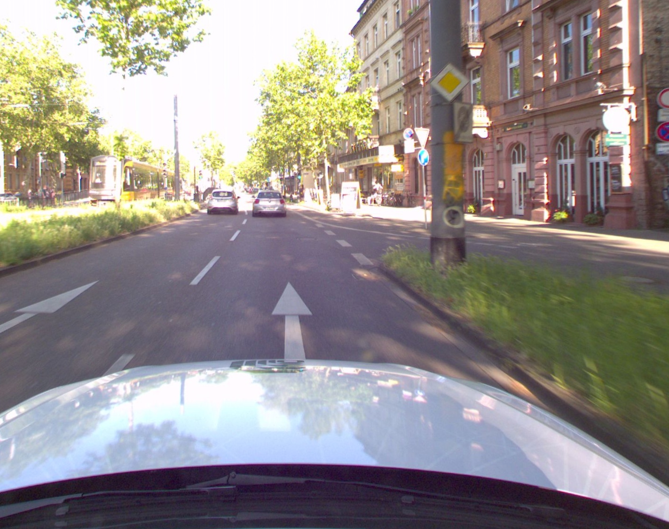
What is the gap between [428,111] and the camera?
2799 centimetres

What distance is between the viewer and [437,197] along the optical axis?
92.9 feet

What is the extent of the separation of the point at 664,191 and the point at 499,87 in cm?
867

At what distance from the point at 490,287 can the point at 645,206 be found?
40.1 feet

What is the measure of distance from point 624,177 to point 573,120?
10.1 ft

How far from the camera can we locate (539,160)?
1921 cm

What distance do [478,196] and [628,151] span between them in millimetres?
9418

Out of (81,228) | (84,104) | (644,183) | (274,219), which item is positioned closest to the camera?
(81,228)

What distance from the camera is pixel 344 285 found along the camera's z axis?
7.36m

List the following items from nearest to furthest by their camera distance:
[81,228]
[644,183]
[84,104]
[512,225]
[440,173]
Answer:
[81,228] → [644,183] → [512,225] → [440,173] → [84,104]

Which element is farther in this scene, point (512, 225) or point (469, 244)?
point (512, 225)

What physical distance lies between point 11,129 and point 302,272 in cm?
5359

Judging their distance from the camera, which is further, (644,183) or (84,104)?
(84,104)

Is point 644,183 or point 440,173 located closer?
point 644,183

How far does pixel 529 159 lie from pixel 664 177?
17.9ft

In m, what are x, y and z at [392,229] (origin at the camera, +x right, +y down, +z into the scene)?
(2.01, -1.34, 17.55)

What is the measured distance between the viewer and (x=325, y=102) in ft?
92.3

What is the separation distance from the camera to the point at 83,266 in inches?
321

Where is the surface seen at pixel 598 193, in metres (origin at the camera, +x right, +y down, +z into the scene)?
(8.92, -2.55, 17.28)

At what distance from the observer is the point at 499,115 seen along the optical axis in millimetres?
21577

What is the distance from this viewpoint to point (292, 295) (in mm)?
6715

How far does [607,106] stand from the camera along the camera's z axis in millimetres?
15976

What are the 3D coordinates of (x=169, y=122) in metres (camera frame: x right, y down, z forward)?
(-10.99, -9.18, 27.97)
